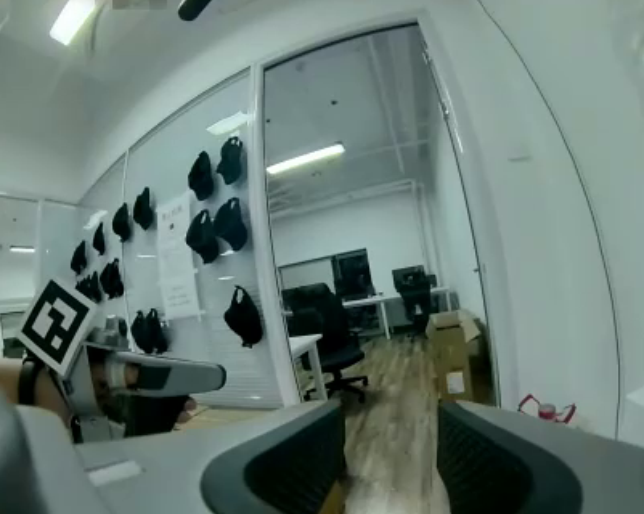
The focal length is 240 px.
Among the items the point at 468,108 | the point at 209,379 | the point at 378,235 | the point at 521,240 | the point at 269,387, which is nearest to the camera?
the point at 209,379

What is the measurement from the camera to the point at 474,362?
1877 millimetres

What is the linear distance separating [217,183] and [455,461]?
1423 millimetres

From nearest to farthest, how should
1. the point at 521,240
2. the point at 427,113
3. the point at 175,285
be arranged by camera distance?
the point at 521,240, the point at 175,285, the point at 427,113

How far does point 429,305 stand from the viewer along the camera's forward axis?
3480 mm

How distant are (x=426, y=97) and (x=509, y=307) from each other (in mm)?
3239

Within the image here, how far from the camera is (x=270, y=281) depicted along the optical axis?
1.09 meters

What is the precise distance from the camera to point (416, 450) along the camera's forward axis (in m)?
1.10

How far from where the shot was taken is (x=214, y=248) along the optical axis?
119.9cm

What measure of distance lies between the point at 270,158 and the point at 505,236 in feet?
14.99

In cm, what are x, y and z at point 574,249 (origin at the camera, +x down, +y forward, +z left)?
(-4.9, 49.5, -77.2)

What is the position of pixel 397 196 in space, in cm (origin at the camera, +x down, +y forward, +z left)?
(-121.7, 456.1, -143.7)

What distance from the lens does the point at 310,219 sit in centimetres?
521.2

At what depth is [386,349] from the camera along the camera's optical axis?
11.561ft

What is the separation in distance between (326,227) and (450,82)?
4.25m

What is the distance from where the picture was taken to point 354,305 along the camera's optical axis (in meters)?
4.54

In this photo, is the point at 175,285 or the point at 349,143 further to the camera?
the point at 349,143

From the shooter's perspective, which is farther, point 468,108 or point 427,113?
point 427,113

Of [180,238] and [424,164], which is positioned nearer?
[180,238]

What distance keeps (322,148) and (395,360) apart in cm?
311.1

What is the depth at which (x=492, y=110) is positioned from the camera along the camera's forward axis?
2.451 ft

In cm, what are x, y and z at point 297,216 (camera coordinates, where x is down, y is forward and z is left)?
(-87.7, 533.1, 52.5)

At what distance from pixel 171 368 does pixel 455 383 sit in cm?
170.7
